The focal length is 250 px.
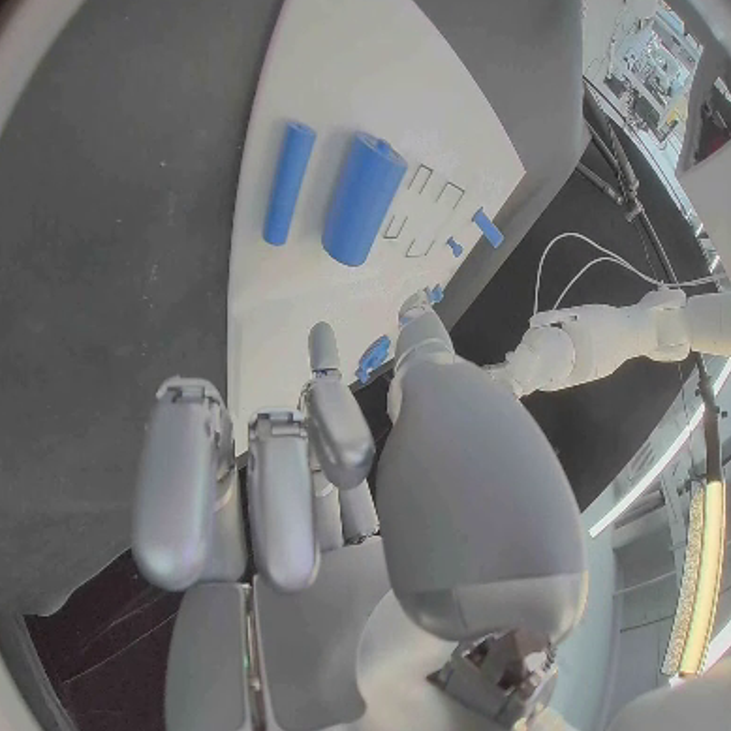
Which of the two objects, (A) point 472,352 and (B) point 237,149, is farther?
(A) point 472,352

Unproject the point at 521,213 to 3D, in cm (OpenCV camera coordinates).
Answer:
(32.0, -26.3, 44.0)

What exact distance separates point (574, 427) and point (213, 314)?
118.7cm

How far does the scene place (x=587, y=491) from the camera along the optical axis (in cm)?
80.7

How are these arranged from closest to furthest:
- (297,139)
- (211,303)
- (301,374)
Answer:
(297,139), (211,303), (301,374)

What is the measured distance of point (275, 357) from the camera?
23.3cm

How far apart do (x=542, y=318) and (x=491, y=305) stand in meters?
0.386

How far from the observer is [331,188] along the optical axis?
14.3cm

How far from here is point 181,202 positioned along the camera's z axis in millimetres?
91

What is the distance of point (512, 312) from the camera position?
732mm

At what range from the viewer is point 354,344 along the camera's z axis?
0.351 metres

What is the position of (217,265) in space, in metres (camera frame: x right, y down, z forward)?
(-0.085, -0.046, 0.130)

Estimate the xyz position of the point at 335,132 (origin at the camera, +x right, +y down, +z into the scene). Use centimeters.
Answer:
(-1.7, -9.9, 11.5)

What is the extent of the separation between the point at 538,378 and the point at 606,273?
51.3 centimetres

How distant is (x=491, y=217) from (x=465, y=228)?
79mm

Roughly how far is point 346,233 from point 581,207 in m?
0.820

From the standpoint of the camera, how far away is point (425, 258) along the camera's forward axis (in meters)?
0.291

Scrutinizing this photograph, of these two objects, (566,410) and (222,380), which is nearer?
(222,380)

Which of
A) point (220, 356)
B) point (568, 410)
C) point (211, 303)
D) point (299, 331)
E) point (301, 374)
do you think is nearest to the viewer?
point (211, 303)

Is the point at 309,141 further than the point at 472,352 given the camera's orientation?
No

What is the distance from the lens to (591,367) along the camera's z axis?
0.327 m

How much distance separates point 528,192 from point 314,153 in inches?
17.90

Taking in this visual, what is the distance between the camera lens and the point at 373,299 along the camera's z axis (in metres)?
0.289
